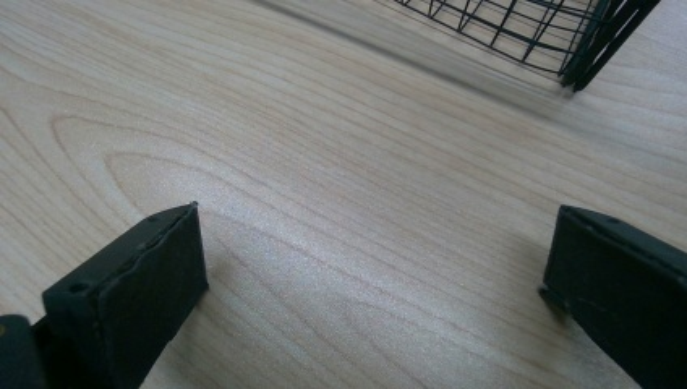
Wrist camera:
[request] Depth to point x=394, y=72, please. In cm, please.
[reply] about 12.9 cm
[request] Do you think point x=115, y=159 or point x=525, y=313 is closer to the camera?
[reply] point x=525, y=313
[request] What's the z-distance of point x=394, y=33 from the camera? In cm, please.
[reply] about 13.9 cm
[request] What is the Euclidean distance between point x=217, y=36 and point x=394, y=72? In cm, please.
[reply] about 7.1 cm
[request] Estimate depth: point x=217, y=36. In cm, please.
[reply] about 13.9 cm
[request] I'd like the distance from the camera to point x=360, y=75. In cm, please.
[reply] about 12.9 cm
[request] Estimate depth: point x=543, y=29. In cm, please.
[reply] about 13.2 cm
